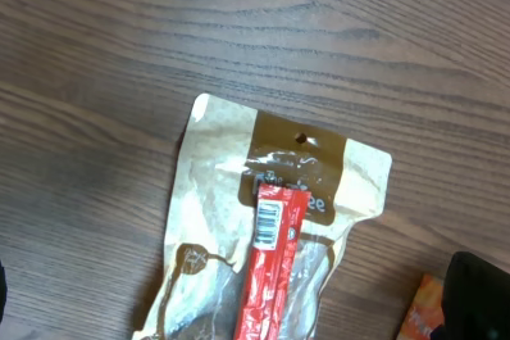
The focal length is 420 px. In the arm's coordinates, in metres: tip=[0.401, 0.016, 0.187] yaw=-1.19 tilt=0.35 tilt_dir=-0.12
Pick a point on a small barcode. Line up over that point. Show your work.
Small barcode: at (268, 218)
Where the gripper would land: (167, 135)
Error right in the picture ~ 0.060 m
Error up in the picture ~ -0.049 m
Picture right, in the arm's axes = (cos(yaw), sin(yaw)) = (cos(-1.19), sin(-1.19)) = (0.372, -0.928)
Picture up, in the arm's axes = (-sin(yaw), cos(yaw)) = (0.928, 0.372)
Move = error right * picture right + error up * picture up = 0.060 * (0.372, -0.928) + (-0.049) * (0.928, 0.372) = (-0.023, -0.074) m
Target = tip + move = (0.401, 0.016) + (-0.023, -0.074) = (0.378, -0.058) m
Length of the move = sqrt((-0.023)**2 + (-0.074)**2) = 0.077 m
Already lined up (within 0.02 m)? 0.077 >= 0.02, so no
